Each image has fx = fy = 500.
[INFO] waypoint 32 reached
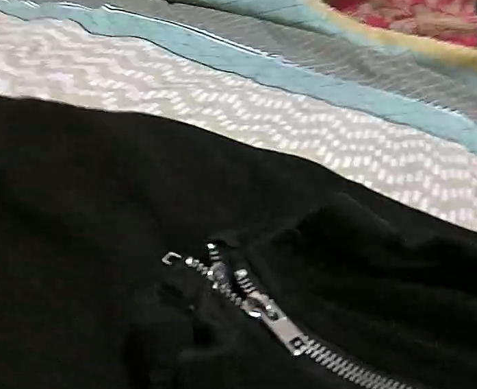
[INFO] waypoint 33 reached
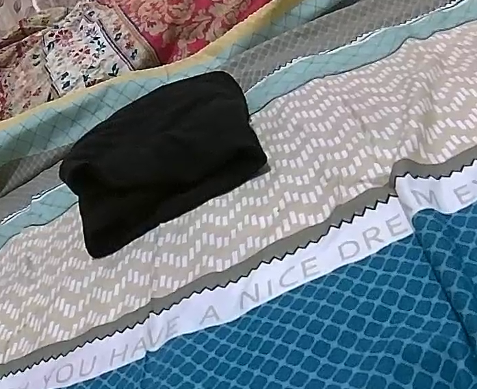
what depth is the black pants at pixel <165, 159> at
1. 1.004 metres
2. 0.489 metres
2
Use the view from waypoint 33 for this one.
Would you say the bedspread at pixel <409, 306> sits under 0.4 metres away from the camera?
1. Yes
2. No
1
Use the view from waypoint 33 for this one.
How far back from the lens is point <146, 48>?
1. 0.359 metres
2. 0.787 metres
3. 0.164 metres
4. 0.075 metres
2
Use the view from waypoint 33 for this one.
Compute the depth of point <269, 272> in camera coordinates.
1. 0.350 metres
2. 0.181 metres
1
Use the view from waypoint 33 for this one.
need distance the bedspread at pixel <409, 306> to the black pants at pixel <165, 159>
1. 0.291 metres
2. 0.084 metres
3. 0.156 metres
1
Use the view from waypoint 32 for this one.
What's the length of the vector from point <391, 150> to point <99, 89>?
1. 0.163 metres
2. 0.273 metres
2
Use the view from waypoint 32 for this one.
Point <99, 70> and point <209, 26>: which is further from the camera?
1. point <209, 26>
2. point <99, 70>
1
